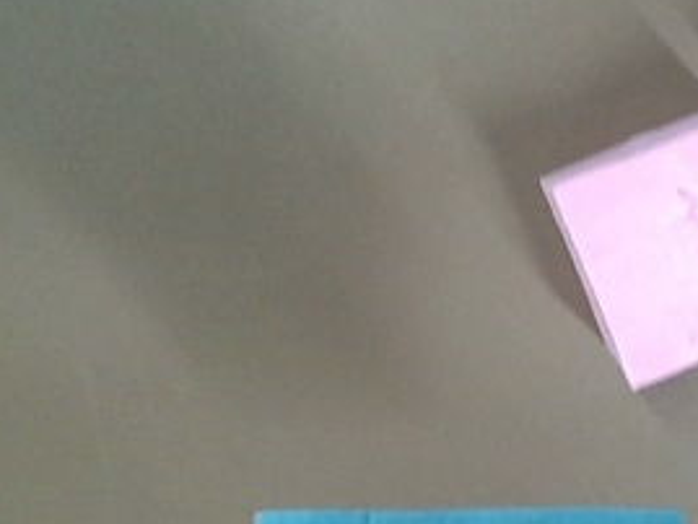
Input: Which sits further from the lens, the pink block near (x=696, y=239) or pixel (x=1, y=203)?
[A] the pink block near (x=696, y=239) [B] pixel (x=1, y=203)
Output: [B]
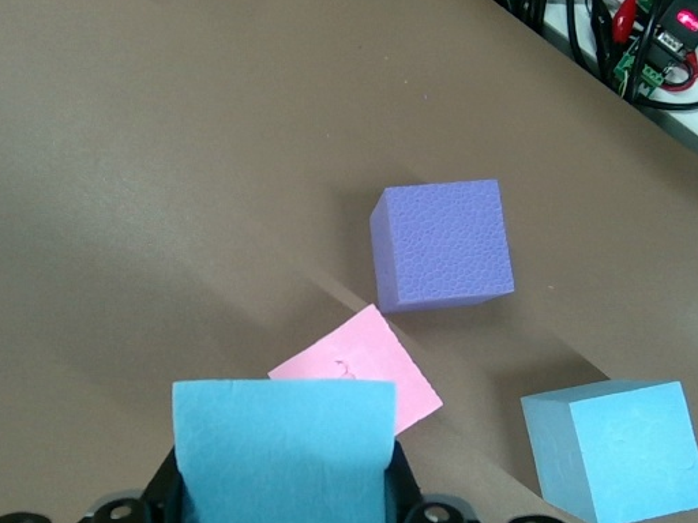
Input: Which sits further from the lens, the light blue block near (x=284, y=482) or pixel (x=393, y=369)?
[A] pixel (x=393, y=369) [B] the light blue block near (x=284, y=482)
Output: [A]
